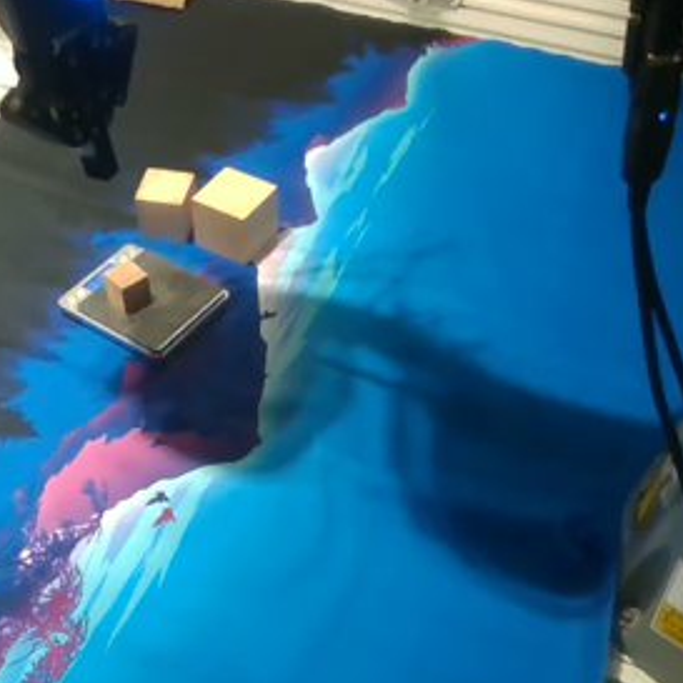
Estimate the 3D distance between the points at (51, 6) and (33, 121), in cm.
7.5
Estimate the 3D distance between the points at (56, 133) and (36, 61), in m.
0.051
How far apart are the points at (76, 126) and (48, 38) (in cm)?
7.1
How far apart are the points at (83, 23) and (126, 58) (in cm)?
8.3
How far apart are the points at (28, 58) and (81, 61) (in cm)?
3.6
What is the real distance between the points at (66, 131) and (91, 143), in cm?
3.7
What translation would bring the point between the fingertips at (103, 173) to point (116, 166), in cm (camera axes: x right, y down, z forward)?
1.0, -0.4, -0.6
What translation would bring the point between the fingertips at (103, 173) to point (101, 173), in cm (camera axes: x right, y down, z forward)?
0.0, 0.2, -1.3
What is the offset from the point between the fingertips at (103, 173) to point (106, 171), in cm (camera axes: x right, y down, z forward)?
0.4, 0.1, -1.5
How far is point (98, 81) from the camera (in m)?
0.791
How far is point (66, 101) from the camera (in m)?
0.792
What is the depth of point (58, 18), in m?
0.724
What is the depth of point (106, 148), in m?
0.831
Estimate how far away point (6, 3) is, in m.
0.723
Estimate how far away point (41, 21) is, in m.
0.724
